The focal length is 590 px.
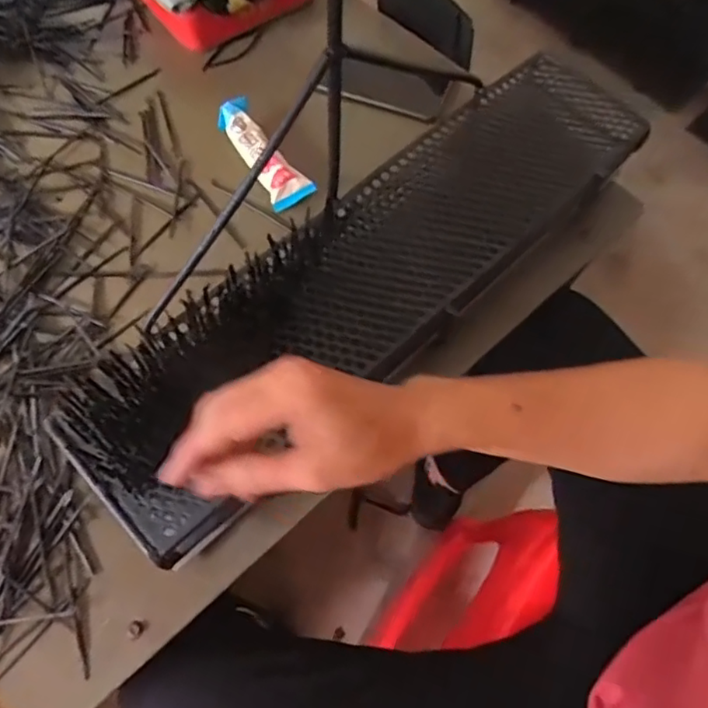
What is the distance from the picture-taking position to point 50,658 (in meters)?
0.452

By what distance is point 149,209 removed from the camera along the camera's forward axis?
623 mm

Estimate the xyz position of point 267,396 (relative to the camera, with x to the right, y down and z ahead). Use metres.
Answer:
(-0.043, 0.021, 0.293)

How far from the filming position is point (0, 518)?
0.479 metres

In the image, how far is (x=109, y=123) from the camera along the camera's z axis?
0.671m

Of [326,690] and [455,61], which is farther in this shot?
[455,61]

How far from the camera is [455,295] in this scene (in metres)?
0.512

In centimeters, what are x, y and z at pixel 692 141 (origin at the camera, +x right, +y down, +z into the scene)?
(84.4, -53.0, 153.2)

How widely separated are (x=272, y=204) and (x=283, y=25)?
312 mm

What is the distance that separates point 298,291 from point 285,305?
0.021 meters

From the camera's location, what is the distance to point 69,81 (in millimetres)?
700

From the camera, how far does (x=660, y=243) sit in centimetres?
138.8

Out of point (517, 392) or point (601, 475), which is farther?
point (601, 475)

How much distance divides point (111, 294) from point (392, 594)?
0.674m

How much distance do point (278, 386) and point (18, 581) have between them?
1.095ft

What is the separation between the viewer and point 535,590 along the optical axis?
0.567m

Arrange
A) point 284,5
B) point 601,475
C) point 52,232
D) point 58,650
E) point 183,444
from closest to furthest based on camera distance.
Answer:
point 183,444
point 601,475
point 58,650
point 52,232
point 284,5

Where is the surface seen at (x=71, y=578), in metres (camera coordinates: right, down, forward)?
(-0.231, 0.184, 0.473)

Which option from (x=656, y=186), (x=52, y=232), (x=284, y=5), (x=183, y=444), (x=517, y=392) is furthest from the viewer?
(x=656, y=186)

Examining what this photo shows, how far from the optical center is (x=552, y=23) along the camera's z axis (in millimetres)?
1741

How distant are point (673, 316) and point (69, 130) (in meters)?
1.185

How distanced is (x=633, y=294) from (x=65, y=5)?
3.830 feet

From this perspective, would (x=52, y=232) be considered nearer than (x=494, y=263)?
No
